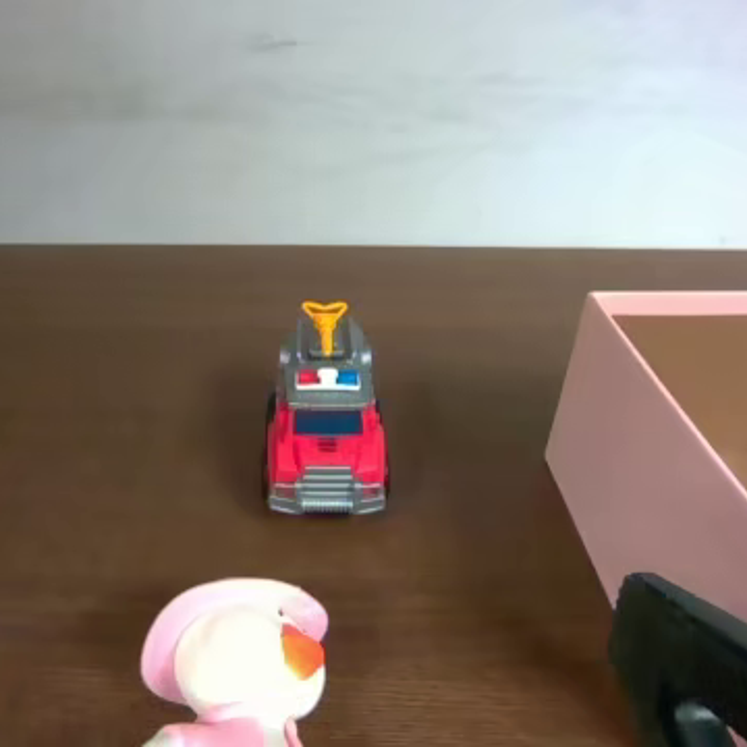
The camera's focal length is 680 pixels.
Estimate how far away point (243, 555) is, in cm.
32.4
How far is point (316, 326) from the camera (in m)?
0.356
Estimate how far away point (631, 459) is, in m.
0.282
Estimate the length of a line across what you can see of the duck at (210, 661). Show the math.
Physical size ≈ 6.8 cm
Edge pixels: (142, 661), (324, 661)
Size in pixels = 324 − 142 = 182 px
